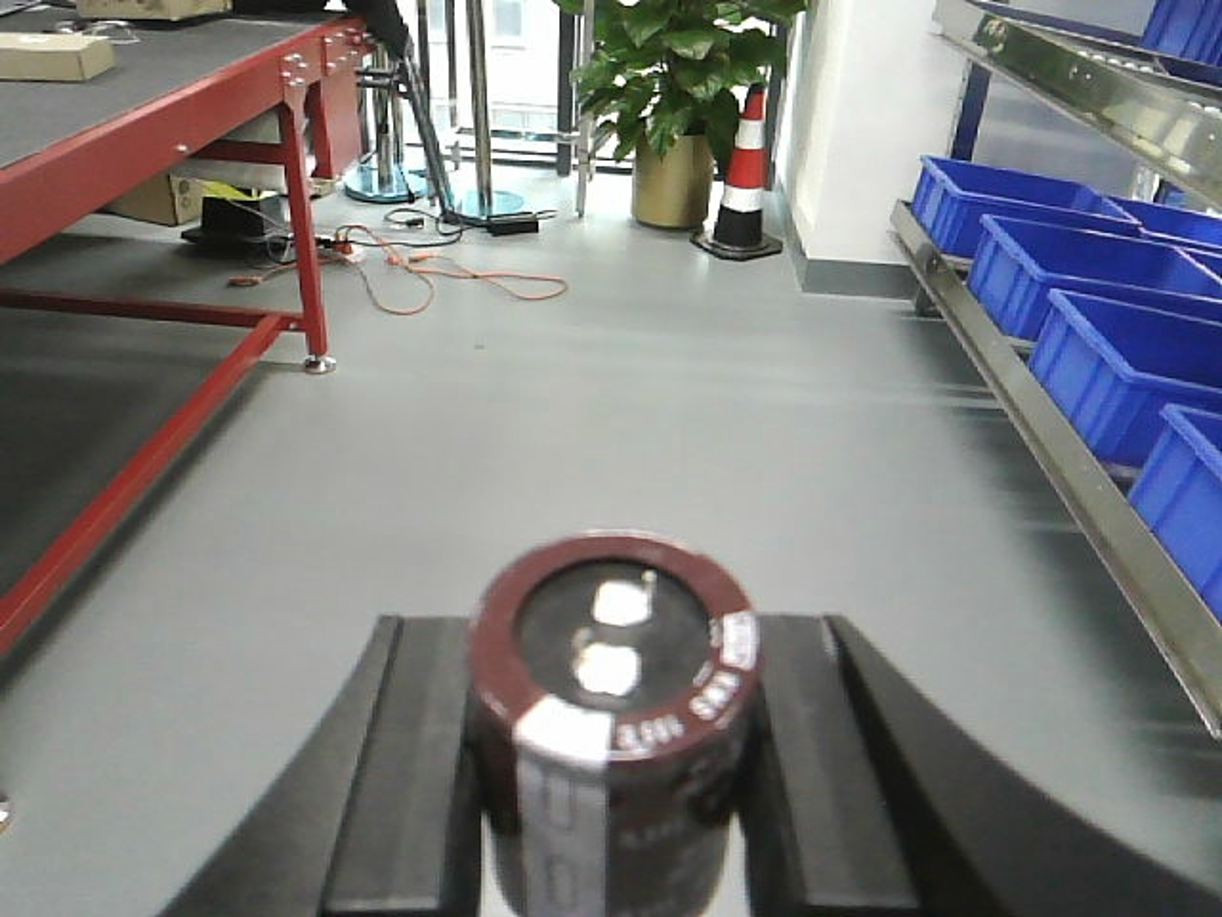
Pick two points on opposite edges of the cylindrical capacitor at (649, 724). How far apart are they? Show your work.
Physical size ≈ 2.7 cm
Opposite edges: (476, 724), (749, 724)
Size in pixels = 749 − 476 = 273 px
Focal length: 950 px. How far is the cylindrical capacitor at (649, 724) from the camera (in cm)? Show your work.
Distance = focal length × physical size ÷ size in pixels = 950 × 2.7 ÷ 273 = 9.4 cm
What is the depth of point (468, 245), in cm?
313.8
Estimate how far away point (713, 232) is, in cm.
325.2
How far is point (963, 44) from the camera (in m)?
2.320
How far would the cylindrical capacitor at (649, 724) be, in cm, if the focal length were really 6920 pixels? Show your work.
Distance = focal length × physical size ÷ size in pixels = 6920 × 2.7 ÷ 273 = 68.4 cm
